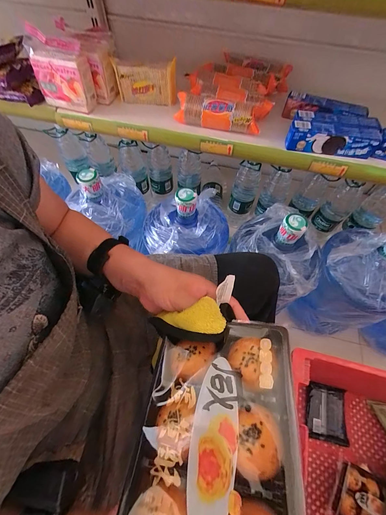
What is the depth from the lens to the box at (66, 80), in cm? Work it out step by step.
Opposite edges: (30, 49), (94, 108)
Physical size parallel to the image plane ≈ 23.0 cm
Size in pixels = sqrt((94 - 30)^2 + (108 - 49)^2) = 87 px
Focal length ≈ 230 px
Depth = focal length * physical size / size in pixels = 230 * 23.0 / 87 = 60.8 cm
